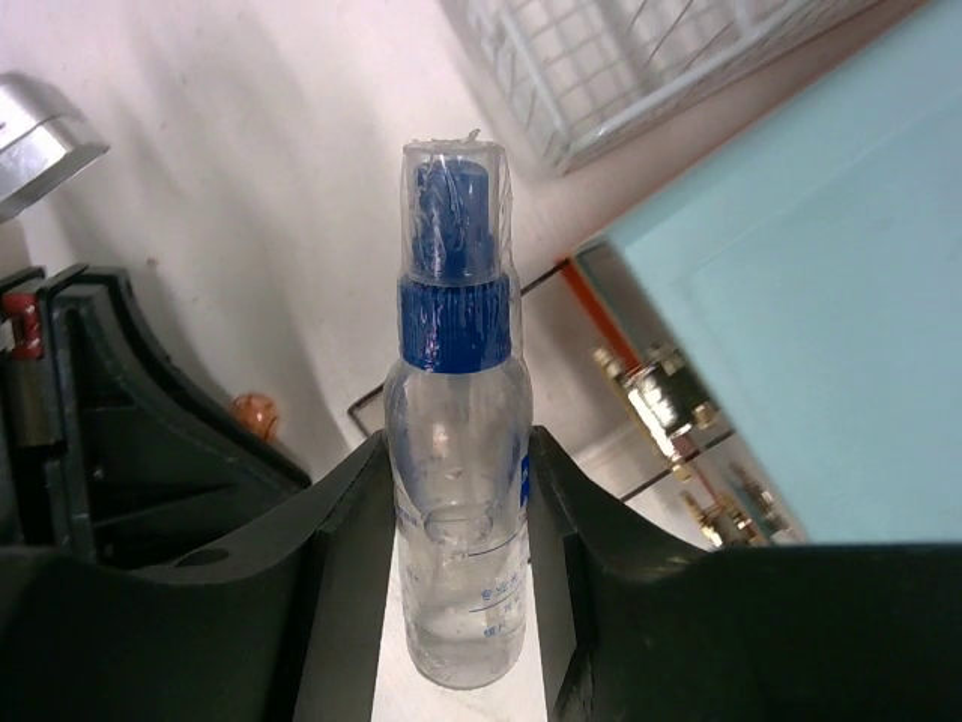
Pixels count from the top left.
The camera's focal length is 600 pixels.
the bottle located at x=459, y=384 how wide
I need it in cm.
3.2
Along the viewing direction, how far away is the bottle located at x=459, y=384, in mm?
119
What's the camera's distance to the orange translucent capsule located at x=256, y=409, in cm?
25.9
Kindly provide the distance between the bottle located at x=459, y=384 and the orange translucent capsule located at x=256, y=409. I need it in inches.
6.7
